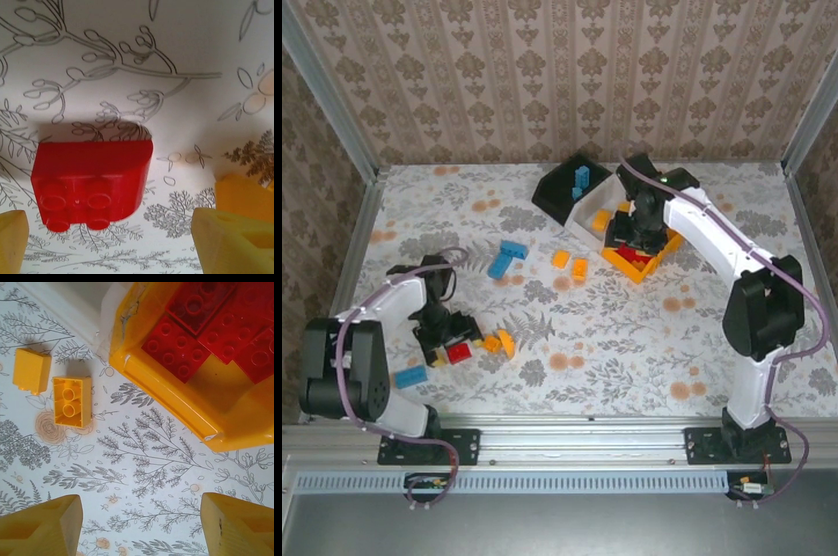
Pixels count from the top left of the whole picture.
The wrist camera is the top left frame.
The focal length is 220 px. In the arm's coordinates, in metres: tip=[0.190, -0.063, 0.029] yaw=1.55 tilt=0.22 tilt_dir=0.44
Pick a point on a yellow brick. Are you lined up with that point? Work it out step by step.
Yellow brick: pixel (243, 197)
Where the gripper would land: (109, 218)
Gap right in the picture ≈ 0.061 m
Gap up in the picture ≈ 0.001 m
Picture right, in the arm's axes = (cos(yaw), sin(yaw)) = (cos(1.55), sin(1.55)) = (0.021, 1.000)
Picture up, in the arm's axes = (-sin(yaw), cos(yaw)) = (-1.000, 0.021)
Move = gap right * picture right + gap up * picture up = 0.061 * (0.021, 1.000) + 0.001 * (-1.000, 0.021) = (0.000, 0.061) m
Target = tip + move = (0.190, -0.063) + (0.000, 0.061) = (0.190, -0.002) m
Distance to move = sqrt(0.000^2 + 0.061^2) = 0.061 m
Lined up (within 0.02 m)? 0.061 >= 0.02, so no
